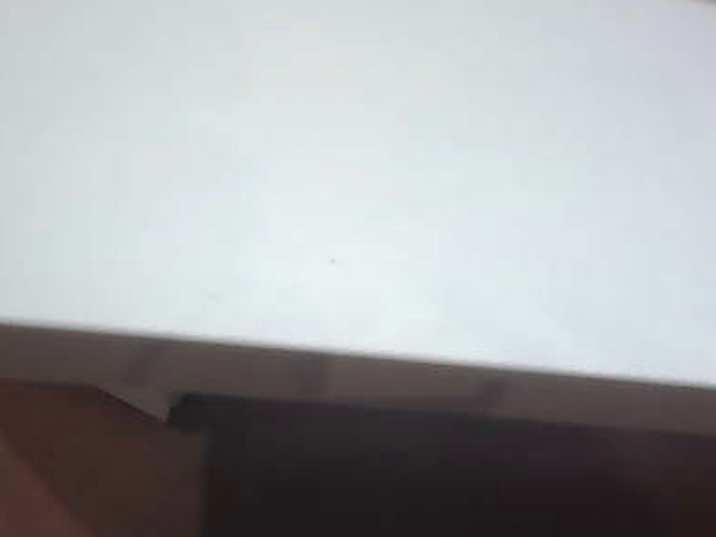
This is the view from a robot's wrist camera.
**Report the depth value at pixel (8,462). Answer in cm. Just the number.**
87.5

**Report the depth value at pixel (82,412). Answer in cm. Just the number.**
92.5

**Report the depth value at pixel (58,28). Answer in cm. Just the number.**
22.0

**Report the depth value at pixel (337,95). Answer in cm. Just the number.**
23.4

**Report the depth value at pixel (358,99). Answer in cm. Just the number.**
23.5

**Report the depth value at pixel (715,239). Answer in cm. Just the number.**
24.1

